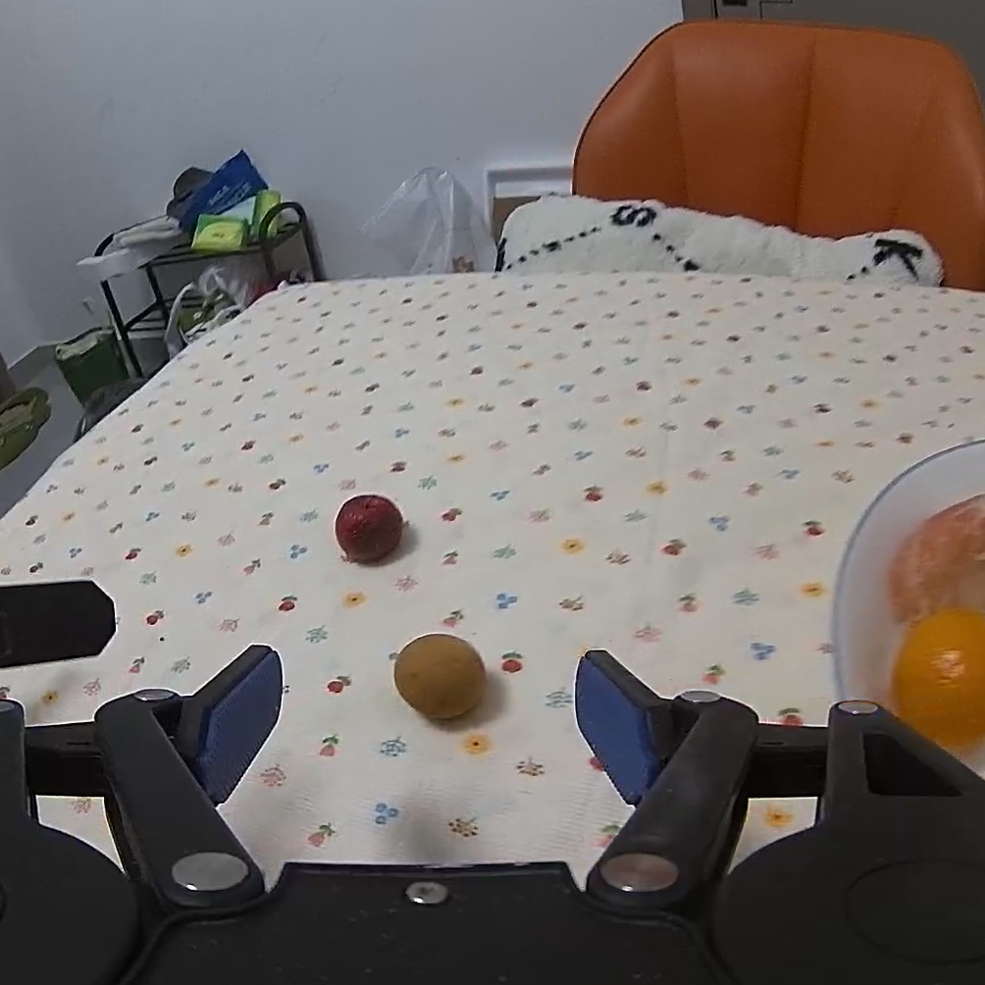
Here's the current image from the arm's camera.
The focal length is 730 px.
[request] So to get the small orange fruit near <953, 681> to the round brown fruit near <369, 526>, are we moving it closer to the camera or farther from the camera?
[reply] Farther.
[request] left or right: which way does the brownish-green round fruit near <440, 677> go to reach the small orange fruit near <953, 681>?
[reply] Right.
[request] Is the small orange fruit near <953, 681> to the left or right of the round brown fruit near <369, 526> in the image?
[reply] Right.
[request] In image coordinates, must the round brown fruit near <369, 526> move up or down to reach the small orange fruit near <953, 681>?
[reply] Down.
